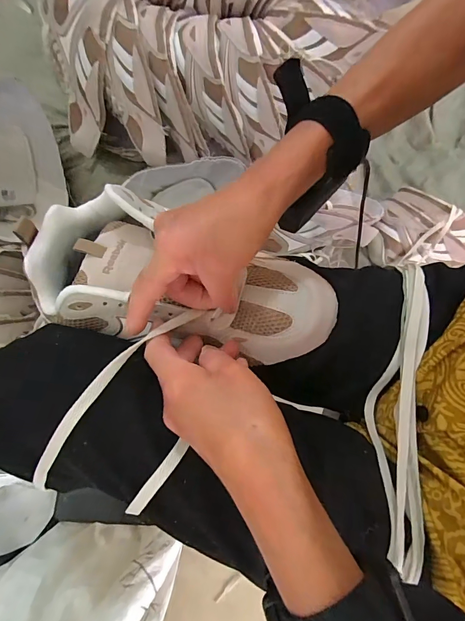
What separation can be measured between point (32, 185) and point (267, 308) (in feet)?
1.842

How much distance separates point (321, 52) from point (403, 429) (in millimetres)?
475

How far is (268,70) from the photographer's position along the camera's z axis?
467 mm

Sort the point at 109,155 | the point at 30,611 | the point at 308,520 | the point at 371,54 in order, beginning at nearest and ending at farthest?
the point at 308,520 → the point at 371,54 → the point at 30,611 → the point at 109,155

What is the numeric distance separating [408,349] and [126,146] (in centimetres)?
54.7

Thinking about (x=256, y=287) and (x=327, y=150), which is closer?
(x=327, y=150)

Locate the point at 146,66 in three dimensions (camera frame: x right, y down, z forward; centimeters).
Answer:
(-11.3, -32.1, 46.6)

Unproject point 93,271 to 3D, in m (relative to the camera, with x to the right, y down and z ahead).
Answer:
(-0.108, -0.031, 0.275)

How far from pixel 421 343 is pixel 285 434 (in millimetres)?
171

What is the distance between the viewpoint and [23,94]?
0.512 m

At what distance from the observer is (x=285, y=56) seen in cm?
46.7

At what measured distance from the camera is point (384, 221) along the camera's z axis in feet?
2.026

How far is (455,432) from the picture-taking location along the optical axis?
24.3 cm

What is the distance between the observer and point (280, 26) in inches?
18.24

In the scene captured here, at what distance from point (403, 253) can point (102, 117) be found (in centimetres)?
53.9

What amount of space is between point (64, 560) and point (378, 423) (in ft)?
1.572

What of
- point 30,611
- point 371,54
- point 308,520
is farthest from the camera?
point 30,611

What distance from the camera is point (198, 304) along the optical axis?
10.35 inches

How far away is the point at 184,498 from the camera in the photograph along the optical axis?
0.722 feet

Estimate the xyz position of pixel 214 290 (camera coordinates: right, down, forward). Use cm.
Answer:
(-1.2, -1.3, 23.7)

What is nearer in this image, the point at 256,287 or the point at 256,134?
the point at 256,287

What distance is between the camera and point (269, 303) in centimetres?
27.2

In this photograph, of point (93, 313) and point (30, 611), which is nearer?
point (93, 313)
